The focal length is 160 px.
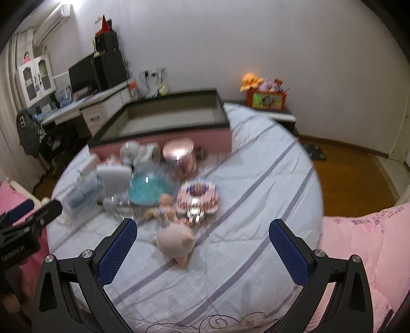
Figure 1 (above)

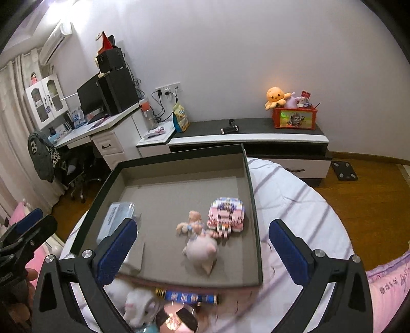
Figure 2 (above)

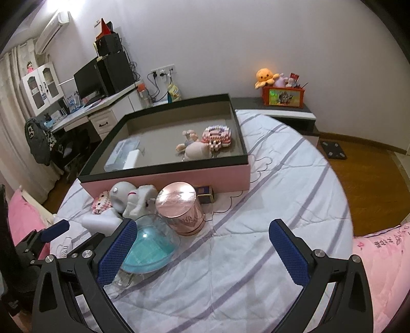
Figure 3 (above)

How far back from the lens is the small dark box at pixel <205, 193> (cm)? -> around 19.4 cm
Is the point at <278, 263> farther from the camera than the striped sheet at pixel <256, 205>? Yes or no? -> no
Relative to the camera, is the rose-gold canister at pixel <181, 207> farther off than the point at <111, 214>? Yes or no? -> no
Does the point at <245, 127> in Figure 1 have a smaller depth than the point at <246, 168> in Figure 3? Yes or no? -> no
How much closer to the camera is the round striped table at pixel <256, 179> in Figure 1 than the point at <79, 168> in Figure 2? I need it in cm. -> 118.7 cm
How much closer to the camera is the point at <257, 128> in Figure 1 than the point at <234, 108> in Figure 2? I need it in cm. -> 86.6 cm
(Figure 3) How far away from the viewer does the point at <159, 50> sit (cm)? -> around 101.7 cm
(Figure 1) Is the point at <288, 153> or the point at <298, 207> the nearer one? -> the point at <298, 207>
